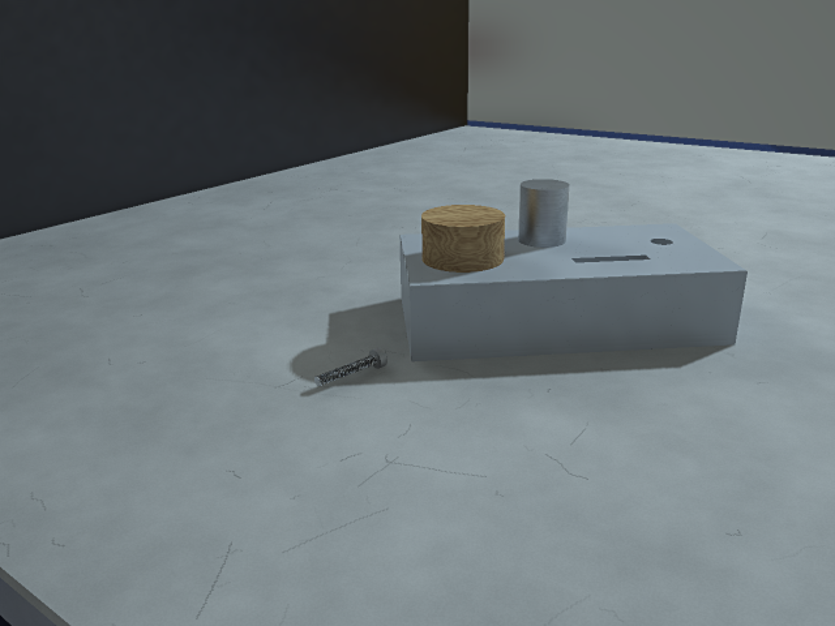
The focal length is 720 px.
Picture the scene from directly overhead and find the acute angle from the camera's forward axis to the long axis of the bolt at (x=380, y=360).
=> 50 degrees
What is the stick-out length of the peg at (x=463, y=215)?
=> 1 inch
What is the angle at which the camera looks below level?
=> 23 degrees
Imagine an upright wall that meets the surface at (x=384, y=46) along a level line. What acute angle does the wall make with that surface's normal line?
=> 90 degrees
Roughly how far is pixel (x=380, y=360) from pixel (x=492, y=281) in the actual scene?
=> 3 inches
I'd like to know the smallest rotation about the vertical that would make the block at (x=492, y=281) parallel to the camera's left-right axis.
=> 5 degrees
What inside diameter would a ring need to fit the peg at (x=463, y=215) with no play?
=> 2 inches
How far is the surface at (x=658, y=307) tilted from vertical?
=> 0 degrees
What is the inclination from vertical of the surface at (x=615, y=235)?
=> 90 degrees
